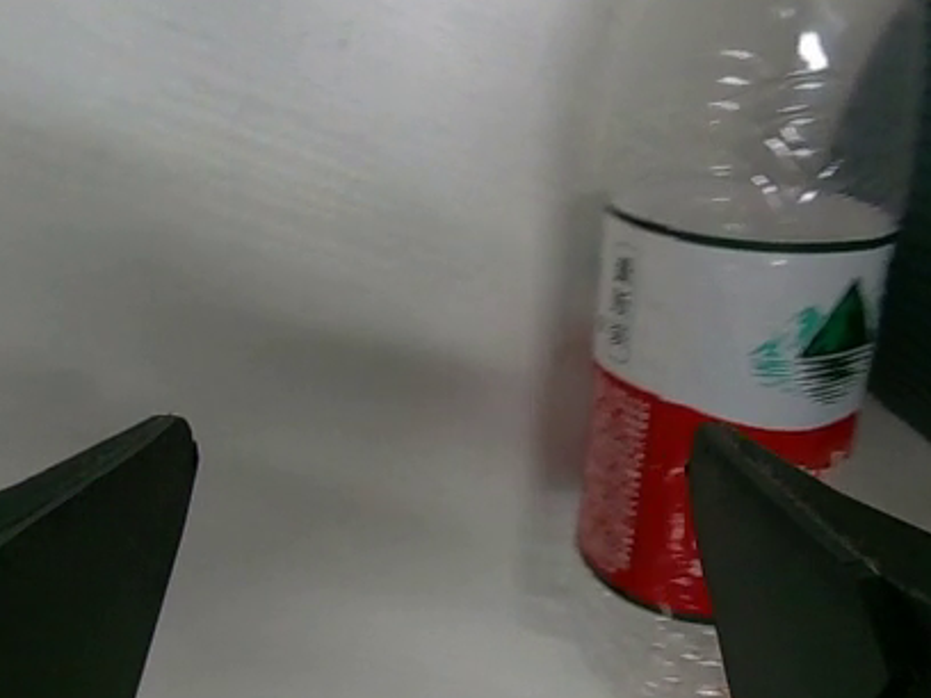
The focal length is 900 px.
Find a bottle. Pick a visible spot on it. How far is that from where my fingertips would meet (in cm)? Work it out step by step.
Where the fingertips would meet: pixel (434, 440), depth ≈ 14.9 cm
Bottle: pixel (765, 69), depth ≈ 18.0 cm
Ahead = object depth - fingertip depth = 18.0 - 14.9 = 3.1 cm
Right of the fingertips ≈ 6.6 cm
Down from the fingertips ≈ -7.1 cm
Distance = √(ahead² + right² + down²) = √(3.1² + 6.6² + (-7.1)²) = 10.2 cm
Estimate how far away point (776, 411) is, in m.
0.184
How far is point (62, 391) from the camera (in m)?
0.210
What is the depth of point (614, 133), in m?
0.210
